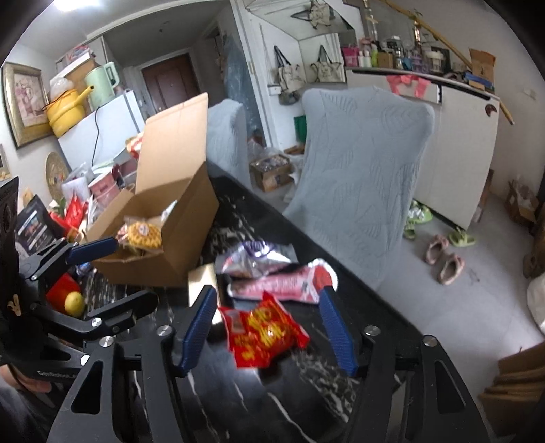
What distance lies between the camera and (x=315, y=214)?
0.690 meters

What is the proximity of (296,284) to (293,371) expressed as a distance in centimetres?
11.8

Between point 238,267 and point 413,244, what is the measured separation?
1275 millimetres

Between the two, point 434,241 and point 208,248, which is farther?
point 434,241

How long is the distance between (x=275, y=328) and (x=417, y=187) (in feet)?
5.047

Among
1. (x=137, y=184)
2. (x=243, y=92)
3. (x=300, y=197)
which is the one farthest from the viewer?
(x=243, y=92)

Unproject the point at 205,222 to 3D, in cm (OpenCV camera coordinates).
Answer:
(-12.8, -2.2, 41.4)

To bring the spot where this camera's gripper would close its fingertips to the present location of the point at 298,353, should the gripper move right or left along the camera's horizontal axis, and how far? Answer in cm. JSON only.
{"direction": "right", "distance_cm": 3.4}

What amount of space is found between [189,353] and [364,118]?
0.638 m

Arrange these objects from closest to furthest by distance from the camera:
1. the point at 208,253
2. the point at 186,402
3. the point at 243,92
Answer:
the point at 186,402
the point at 208,253
the point at 243,92

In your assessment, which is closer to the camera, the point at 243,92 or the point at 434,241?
the point at 434,241

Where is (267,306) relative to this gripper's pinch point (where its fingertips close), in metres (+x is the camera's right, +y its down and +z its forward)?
(-0.002, 0.056, 0.124)

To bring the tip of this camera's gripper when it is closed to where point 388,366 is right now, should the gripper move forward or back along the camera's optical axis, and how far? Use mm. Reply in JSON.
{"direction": "back", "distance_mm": 76}

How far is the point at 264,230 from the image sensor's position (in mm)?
395

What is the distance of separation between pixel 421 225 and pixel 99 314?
162.2 centimetres

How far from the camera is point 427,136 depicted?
34.6 cm

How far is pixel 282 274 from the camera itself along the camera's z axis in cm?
30.7

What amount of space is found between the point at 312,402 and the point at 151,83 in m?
4.166

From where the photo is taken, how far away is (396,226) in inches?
19.29

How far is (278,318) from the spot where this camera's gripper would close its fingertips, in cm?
11.9

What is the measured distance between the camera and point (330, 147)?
1.962ft

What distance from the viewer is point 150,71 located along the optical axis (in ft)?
7.749

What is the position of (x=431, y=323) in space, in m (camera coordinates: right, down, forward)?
(0.820, 0.453, 0.743)

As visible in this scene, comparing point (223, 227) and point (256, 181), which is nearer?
point (223, 227)

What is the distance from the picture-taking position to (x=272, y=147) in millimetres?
2065

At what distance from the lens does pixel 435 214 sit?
1204 mm

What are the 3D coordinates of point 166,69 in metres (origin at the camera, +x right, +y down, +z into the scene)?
(-1.779, -2.847, 2.487)
